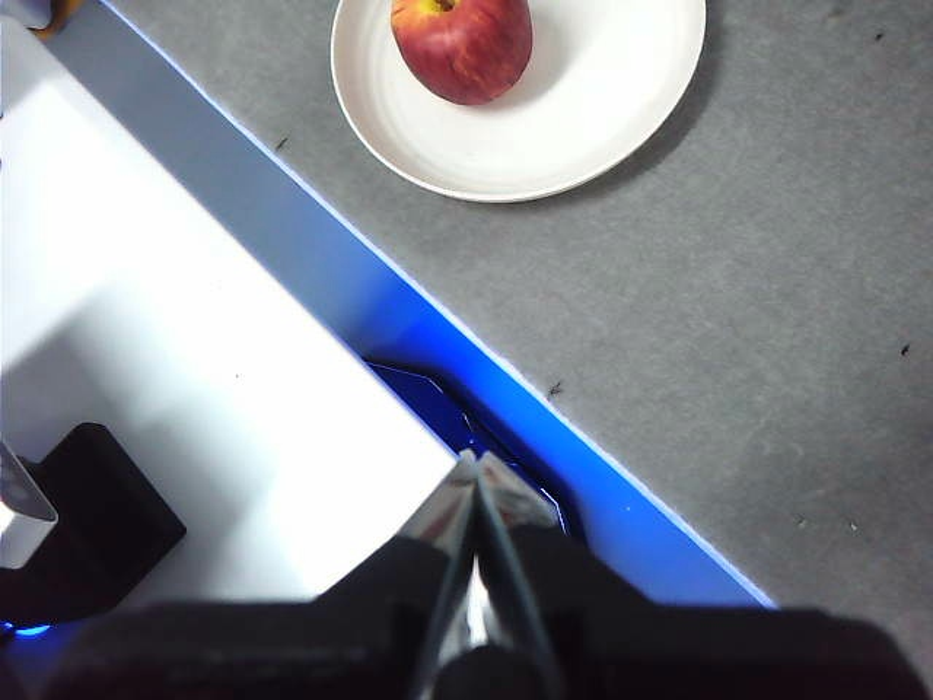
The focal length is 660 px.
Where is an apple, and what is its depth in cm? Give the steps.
Position in the image: (461, 47)
Opposite edges: (401, 53), (531, 53)
Apparent size = 531 - 401 = 130 px
Physical size ≈ 6.7 cm
Depth = focal length · physical size / apparent size = 660 · 6.7 / 130 = 34.0 cm
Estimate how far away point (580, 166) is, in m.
0.344
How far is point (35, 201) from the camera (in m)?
0.412
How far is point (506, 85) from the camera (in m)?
0.348
